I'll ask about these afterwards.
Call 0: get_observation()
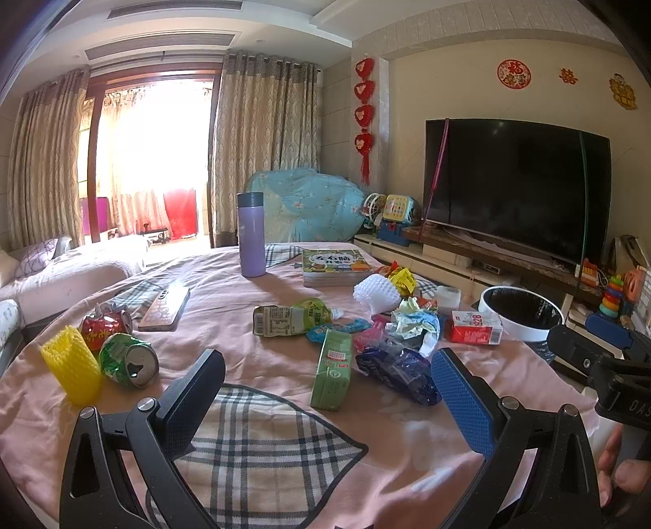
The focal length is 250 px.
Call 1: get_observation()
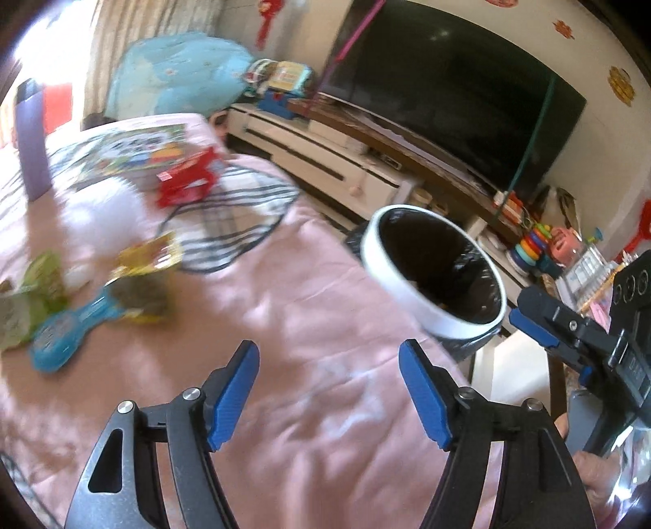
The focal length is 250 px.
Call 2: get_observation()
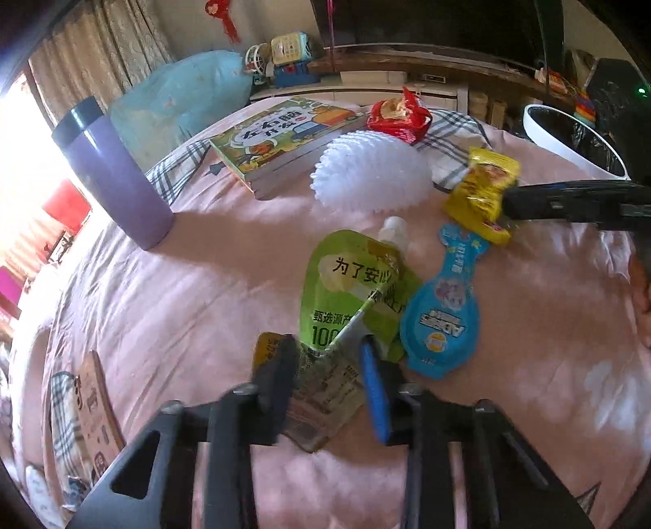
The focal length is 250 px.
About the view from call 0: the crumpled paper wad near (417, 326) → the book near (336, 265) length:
311 millimeters
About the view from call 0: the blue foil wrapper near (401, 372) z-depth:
237 millimeters
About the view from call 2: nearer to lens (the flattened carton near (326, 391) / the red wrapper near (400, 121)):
The flattened carton
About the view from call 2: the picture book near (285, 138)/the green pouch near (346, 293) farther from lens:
The picture book
